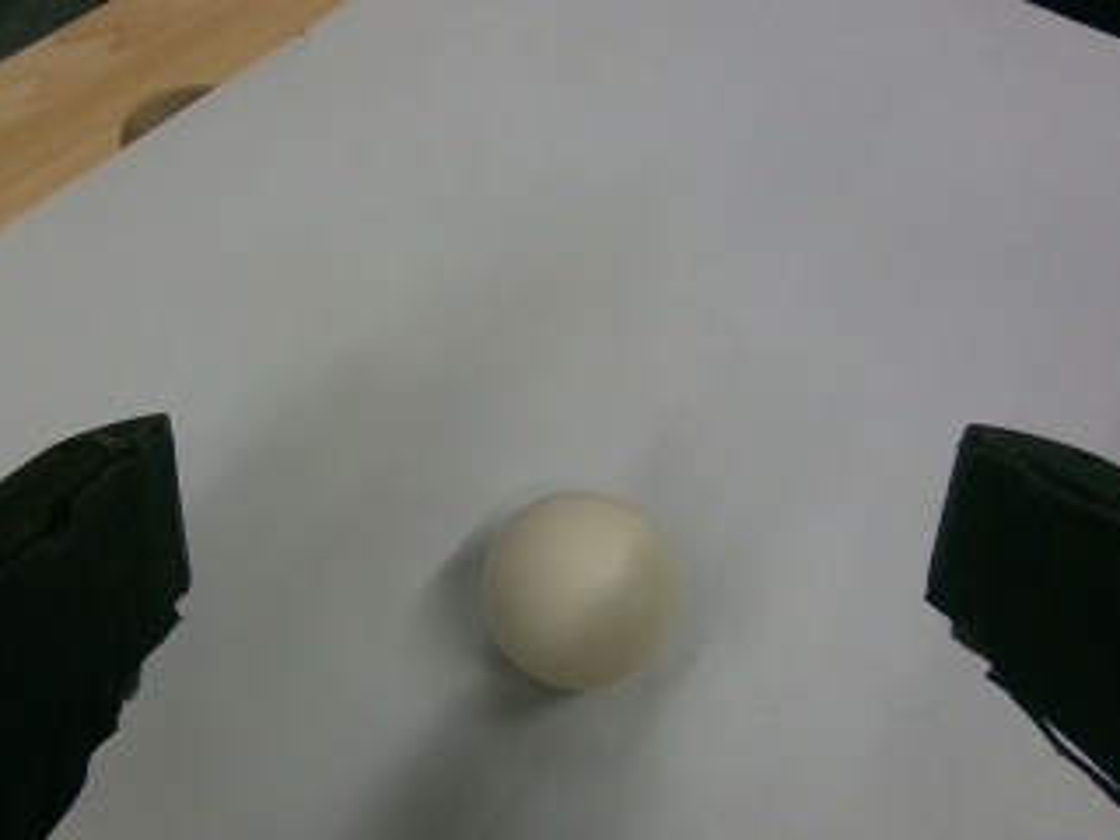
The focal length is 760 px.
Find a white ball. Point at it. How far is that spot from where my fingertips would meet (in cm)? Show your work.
Where the fingertips would meet: at (551, 472), depth ≈ 11.4 cm
White ball: at (582, 568), depth ≈ 14.3 cm
Ahead = object depth - fingertip depth = 14.3 - 11.4 = 2.9 cm
Right of the fingertips ≈ 0.8 cm
Down from the fingertips ≈ 2.0 cm
Distance = √(ahead² + right² + down²) = √(2.9² + 0.8² + 2.0²) = 3.6 cm
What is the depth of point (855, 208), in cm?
24.4
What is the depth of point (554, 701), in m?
0.166
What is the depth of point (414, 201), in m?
0.238
